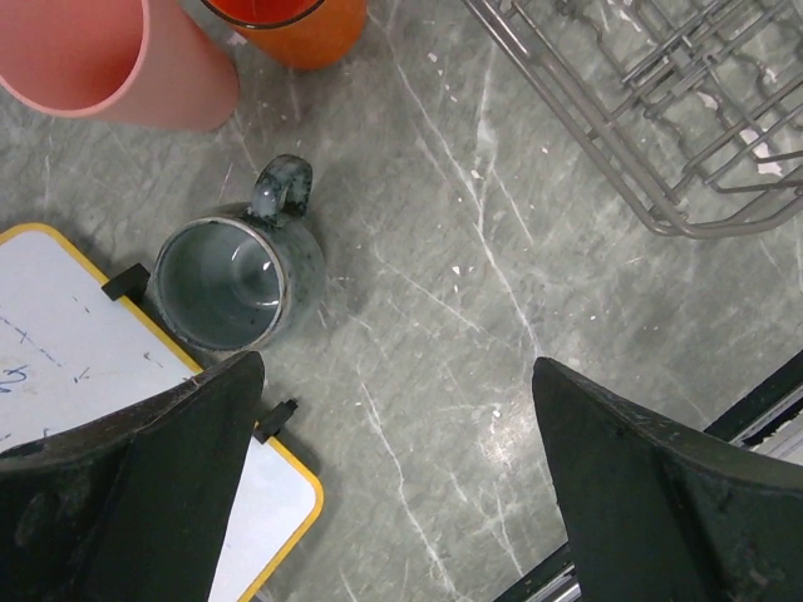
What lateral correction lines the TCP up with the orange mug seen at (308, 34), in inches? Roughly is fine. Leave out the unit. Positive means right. -2
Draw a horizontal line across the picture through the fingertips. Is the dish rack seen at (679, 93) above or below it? Above
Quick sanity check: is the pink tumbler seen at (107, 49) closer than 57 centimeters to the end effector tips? Yes
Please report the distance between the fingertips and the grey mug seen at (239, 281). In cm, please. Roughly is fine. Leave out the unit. 25
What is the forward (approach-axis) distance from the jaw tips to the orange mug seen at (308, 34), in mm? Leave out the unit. 209
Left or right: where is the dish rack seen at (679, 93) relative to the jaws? right
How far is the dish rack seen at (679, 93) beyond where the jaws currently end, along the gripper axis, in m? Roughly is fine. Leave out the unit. 0.23
